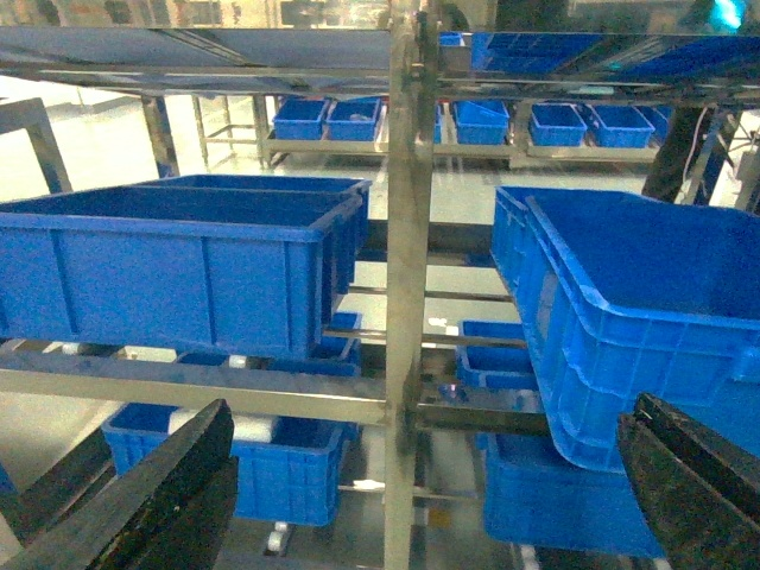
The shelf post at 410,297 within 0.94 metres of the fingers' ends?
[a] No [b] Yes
[b]
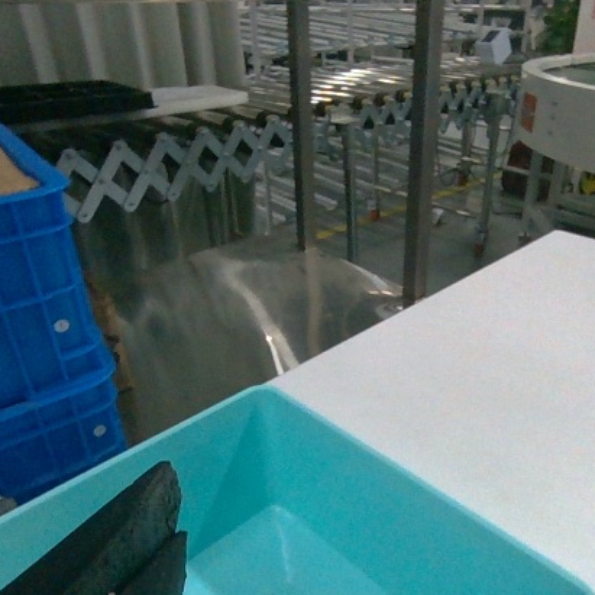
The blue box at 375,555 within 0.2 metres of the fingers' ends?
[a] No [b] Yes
[a]
